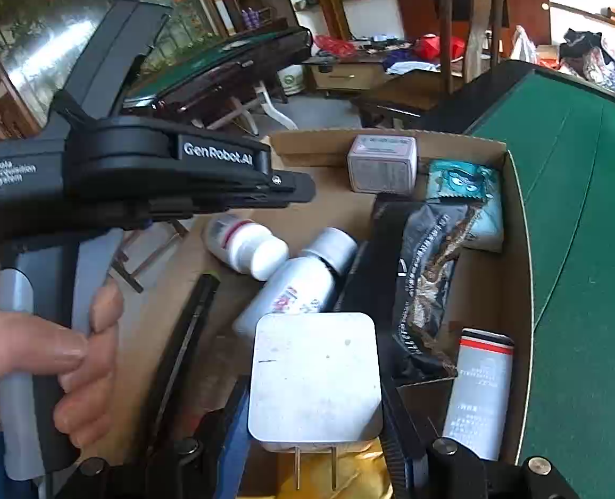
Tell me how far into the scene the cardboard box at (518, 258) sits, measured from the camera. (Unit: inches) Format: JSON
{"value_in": 6.0}

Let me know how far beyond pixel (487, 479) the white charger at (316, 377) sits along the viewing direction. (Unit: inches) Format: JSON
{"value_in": 1.8}

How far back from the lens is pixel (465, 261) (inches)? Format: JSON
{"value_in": 7.4}

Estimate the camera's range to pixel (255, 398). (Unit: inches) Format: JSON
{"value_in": 3.9}

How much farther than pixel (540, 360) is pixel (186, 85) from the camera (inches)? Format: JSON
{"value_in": 41.7}

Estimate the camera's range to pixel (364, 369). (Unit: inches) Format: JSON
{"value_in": 4.2}

